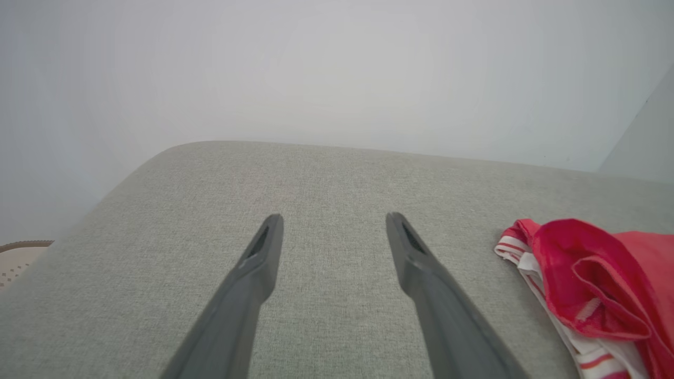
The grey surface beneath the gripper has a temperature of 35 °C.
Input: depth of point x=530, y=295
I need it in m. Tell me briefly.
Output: I'd say 0.202 m.
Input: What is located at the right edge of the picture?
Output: Crumpled red and white fabric
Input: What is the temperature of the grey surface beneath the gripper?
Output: 35 °C
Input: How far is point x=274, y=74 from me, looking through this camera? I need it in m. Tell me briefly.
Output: About 0.490 m from the camera.
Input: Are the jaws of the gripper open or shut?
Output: The jaws of the gripper are open.
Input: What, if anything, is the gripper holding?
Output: The gripper is not holding anything.
